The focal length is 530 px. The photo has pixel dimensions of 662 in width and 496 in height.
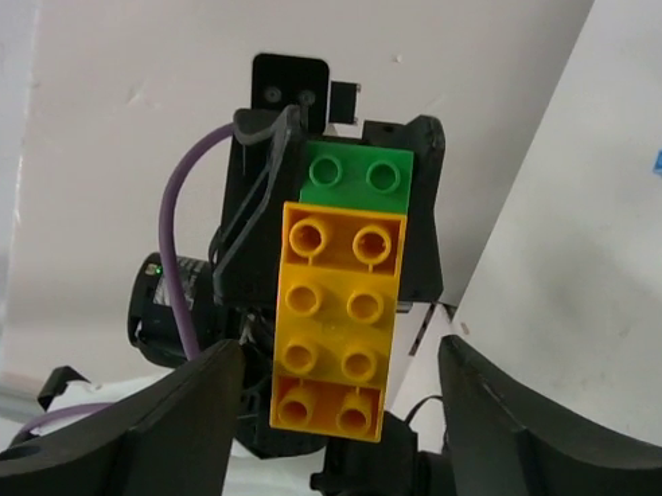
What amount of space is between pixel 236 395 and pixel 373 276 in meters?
0.047

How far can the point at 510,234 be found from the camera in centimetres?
56.0

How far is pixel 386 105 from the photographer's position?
2.067 ft

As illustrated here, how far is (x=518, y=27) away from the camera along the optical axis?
0.605 m

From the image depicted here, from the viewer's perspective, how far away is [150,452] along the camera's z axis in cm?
8.1

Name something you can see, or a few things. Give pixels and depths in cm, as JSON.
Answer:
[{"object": "yellow brick", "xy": [337, 316], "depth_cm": 14.0}, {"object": "green brick", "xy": [359, 174], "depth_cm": 14.4}]

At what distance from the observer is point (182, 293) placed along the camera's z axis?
0.280 m

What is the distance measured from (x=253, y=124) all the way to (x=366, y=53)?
0.409m

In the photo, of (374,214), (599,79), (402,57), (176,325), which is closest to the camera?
(374,214)

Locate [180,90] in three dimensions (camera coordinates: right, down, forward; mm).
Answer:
(-168, -176, 614)

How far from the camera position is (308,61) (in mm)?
286

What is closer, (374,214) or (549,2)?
(374,214)

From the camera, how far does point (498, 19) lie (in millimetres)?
602

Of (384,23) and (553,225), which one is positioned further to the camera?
(384,23)

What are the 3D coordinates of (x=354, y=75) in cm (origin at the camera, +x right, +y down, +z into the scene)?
(2.7, -19.6, 61.7)

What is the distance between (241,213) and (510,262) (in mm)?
406

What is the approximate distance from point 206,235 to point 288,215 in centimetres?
55.8

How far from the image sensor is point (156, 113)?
0.621m
